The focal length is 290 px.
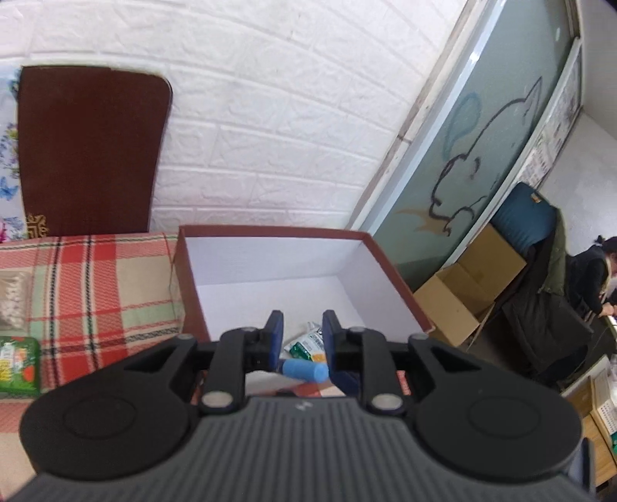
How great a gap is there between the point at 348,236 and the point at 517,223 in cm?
127.3

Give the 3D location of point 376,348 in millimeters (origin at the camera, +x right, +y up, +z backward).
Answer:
(25, -32, -87)

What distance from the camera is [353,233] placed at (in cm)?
43.0

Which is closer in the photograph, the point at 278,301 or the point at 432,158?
the point at 278,301

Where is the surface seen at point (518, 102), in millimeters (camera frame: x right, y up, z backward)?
(822, 553, -744)

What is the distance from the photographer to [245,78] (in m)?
0.355

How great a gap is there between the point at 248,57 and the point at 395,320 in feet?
1.415

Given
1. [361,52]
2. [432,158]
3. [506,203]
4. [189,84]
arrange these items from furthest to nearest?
[506,203], [432,158], [361,52], [189,84]

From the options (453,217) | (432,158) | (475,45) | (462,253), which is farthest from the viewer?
(462,253)

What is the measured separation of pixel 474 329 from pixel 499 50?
1037 mm

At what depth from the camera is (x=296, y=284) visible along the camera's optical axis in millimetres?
453

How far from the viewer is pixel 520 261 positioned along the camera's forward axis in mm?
1155

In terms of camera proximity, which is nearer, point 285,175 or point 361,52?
point 361,52

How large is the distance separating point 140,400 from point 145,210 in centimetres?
39.5

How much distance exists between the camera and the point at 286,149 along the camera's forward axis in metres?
0.484

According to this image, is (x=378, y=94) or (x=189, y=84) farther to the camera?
(x=378, y=94)

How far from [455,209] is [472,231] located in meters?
0.386

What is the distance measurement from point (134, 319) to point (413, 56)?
65.8 cm

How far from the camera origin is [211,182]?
453mm

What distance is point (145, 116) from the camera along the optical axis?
298 millimetres

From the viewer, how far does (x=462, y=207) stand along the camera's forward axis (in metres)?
1.076

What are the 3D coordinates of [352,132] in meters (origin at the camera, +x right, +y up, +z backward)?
(0.102, 0.232, -0.532)

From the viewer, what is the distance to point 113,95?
10.00 inches
